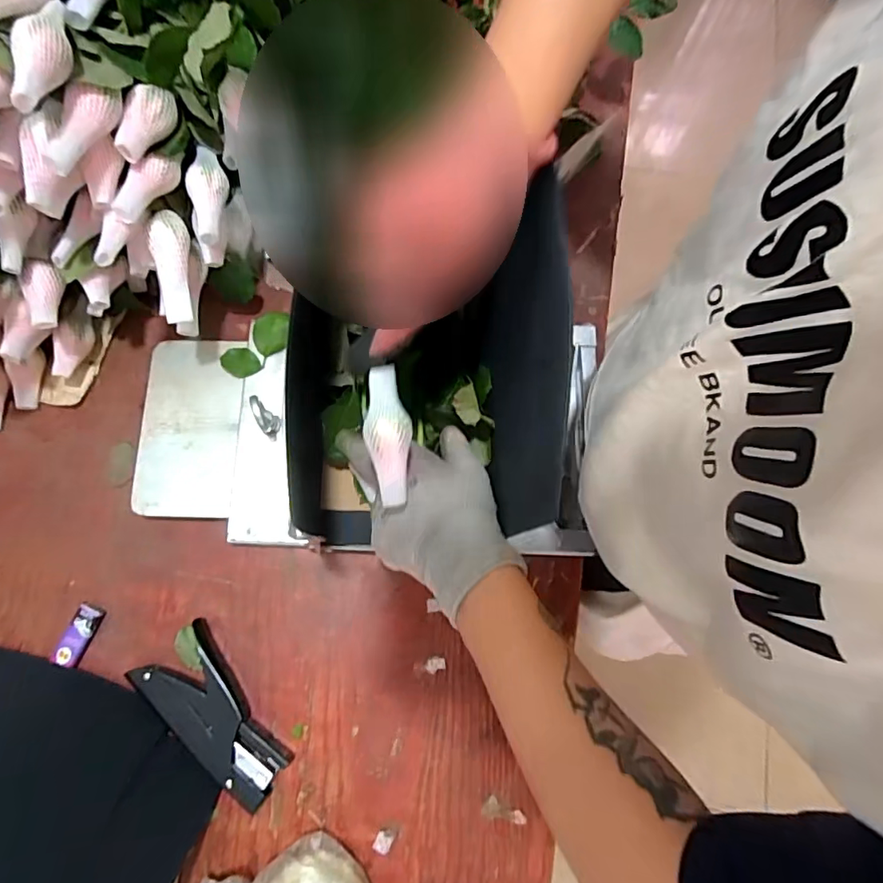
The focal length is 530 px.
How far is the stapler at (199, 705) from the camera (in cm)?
44.2
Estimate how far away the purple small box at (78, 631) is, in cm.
46.8
